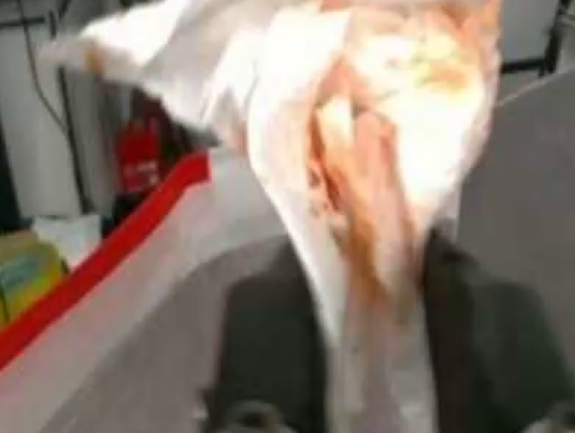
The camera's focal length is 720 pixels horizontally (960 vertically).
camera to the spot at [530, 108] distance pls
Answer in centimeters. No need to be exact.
26 centimeters.
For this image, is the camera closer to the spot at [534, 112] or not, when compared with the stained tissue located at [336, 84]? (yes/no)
No.
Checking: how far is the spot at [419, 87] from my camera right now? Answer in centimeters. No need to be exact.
12 centimeters.
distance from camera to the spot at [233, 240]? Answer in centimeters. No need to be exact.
23 centimeters.
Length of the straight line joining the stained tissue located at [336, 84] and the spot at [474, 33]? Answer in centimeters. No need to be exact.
3 centimeters.
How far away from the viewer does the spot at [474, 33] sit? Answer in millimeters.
124 millimeters.
